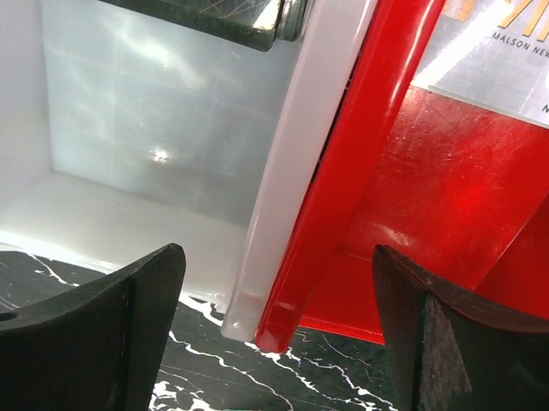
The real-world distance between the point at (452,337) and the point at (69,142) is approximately 17.0 cm.
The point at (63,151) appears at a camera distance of 17.4 cm.
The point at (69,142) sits 17.1 cm from the camera.
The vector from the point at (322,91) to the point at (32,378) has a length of 7.3 cm.
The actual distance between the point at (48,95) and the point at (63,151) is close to 2.6 cm.
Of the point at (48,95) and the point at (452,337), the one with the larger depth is the point at (48,95).
